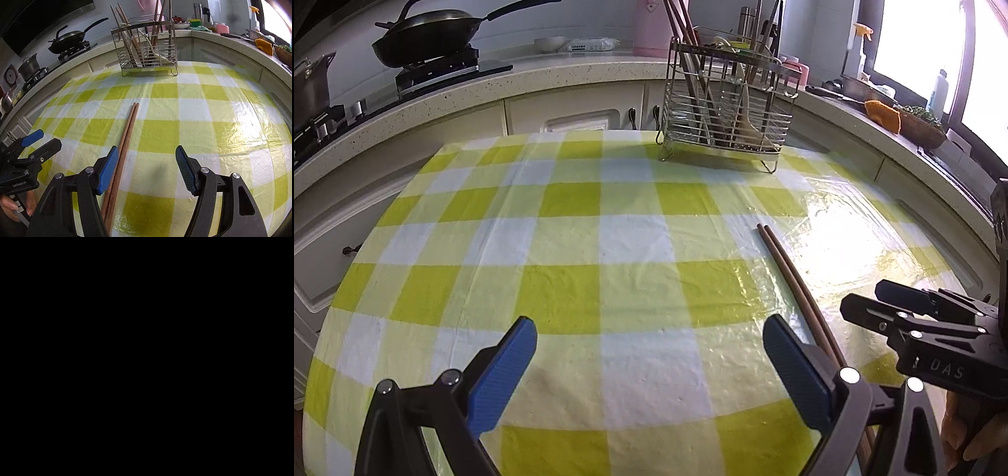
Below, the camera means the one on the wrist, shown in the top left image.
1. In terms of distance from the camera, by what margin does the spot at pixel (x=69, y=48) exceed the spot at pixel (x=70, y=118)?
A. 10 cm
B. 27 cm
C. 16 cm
B
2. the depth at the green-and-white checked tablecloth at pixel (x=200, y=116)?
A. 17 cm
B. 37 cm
A
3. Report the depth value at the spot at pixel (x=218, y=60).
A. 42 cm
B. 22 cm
A
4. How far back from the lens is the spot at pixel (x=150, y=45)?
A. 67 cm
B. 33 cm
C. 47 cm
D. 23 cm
D
